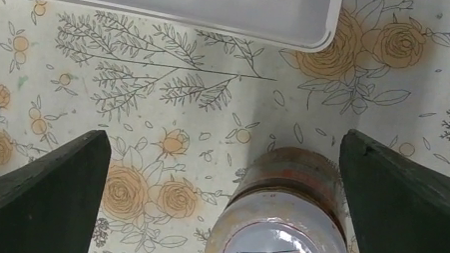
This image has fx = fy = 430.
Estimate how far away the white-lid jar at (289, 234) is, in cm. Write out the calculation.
Physical size ≈ 5.7 cm
Edge pixels: (210, 234), (345, 234)
Apparent size = 345 − 210 = 135 px
Depth = focal length × physical size ÷ apparent size = 430 × 5.7 ÷ 135 = 18.2 cm
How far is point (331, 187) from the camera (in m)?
0.234
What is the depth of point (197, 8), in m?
0.272
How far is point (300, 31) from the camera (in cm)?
25.7
